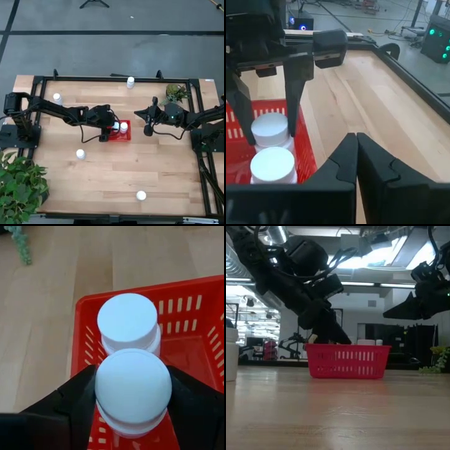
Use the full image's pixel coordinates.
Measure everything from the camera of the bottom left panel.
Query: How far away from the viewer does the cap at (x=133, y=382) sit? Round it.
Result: approximately 9cm
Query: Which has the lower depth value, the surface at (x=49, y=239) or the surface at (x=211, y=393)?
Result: the surface at (x=211, y=393)
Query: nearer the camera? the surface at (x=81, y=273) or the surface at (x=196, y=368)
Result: the surface at (x=196, y=368)
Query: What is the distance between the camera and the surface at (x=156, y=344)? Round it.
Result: approximately 13cm
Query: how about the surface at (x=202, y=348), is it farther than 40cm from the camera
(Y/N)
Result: N
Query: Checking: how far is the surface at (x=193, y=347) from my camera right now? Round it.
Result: approximately 18cm
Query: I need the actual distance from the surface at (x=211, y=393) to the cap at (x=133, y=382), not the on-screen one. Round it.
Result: approximately 3cm
